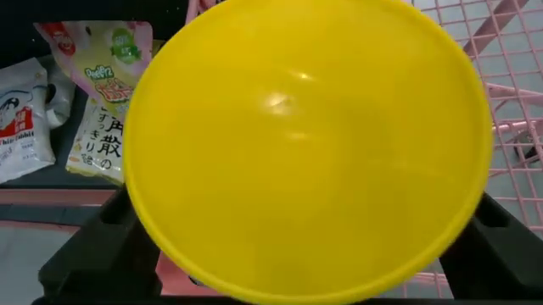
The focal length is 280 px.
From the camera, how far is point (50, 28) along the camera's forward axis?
0.304 metres

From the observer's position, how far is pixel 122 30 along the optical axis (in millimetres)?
264

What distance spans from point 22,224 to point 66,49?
42.18 inches

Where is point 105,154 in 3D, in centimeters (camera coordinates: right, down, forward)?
(-26.2, 0.0, 44.6)

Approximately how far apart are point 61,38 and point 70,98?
28.3 centimetres

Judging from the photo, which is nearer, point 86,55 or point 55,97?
point 86,55

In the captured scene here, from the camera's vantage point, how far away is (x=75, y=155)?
46.2 centimetres

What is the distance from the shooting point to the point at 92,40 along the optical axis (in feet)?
0.943

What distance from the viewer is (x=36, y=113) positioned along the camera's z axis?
0.502 meters

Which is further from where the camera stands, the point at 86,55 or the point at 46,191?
the point at 46,191

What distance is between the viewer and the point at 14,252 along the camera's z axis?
1100mm

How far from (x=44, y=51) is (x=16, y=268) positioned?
37.68 inches

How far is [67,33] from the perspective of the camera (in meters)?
0.300

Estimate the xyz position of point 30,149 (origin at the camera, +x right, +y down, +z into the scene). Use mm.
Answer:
(-424, -10, 497)

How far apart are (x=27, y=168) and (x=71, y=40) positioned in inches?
13.07

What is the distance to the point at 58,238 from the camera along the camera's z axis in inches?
41.33

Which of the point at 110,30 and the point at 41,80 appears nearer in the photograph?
the point at 110,30

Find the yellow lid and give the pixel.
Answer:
(306, 145)
